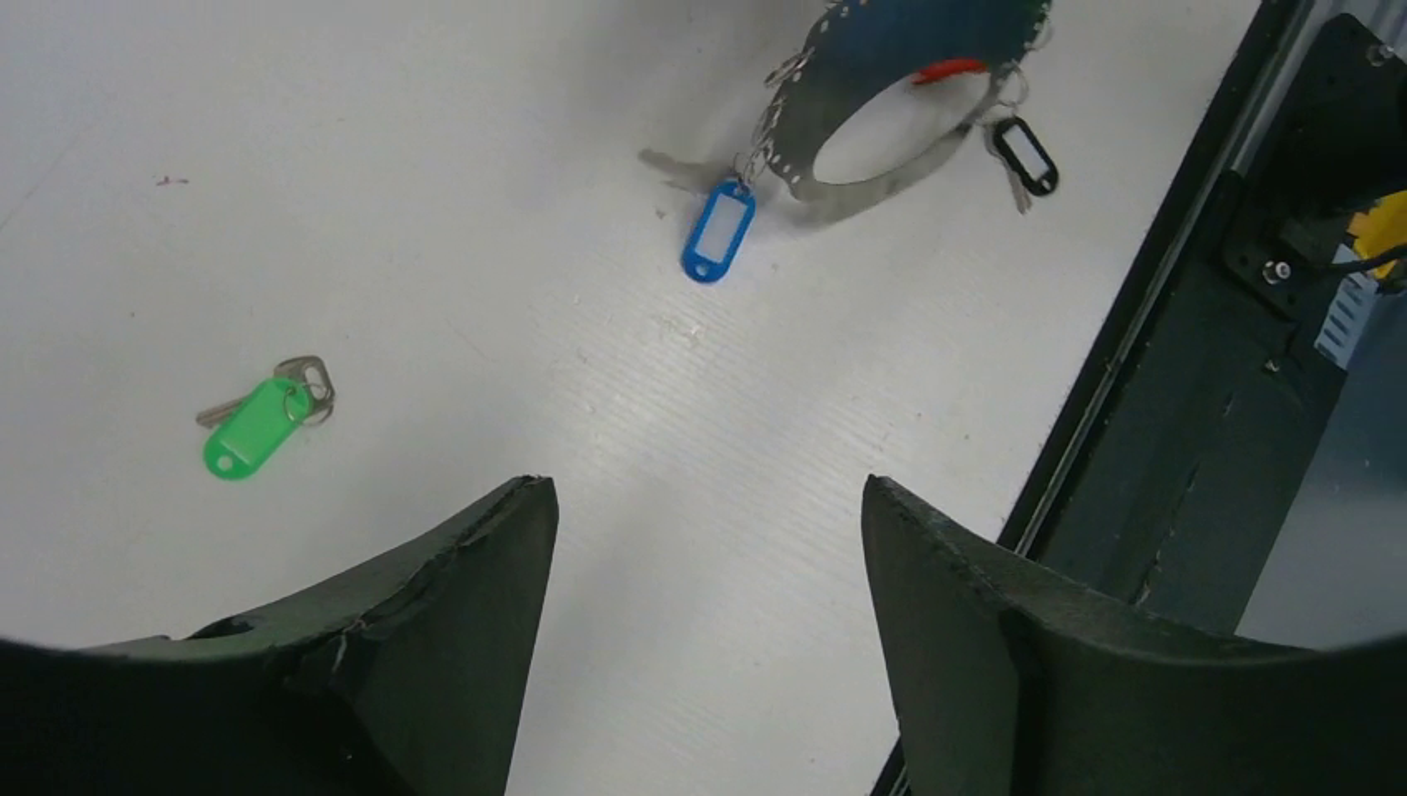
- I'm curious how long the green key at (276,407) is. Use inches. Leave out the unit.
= 2.0
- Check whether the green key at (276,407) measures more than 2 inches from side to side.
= no
